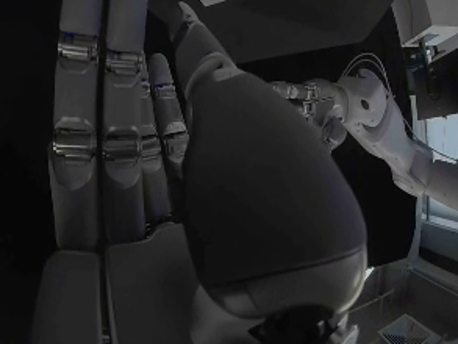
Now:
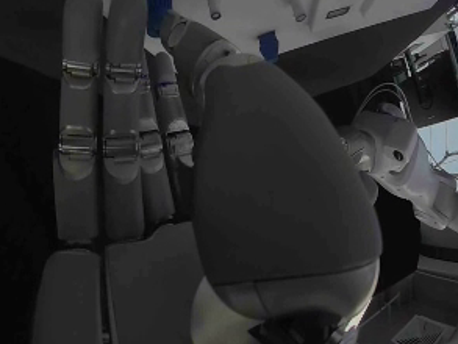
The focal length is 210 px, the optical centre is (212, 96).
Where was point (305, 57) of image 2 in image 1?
out of view
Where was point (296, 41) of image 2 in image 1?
out of view
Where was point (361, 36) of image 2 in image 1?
out of view
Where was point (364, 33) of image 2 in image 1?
out of view
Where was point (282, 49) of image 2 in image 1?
out of view
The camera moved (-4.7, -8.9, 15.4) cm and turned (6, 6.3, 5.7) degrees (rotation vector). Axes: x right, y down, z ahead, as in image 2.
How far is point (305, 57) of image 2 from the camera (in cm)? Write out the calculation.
In image 1: out of view, so can't triangulate
Estimated depth ≈ 29.4 cm
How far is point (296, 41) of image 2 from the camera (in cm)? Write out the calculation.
In image 1: out of view, so can't triangulate
Estimated depth ≈ 23.3 cm
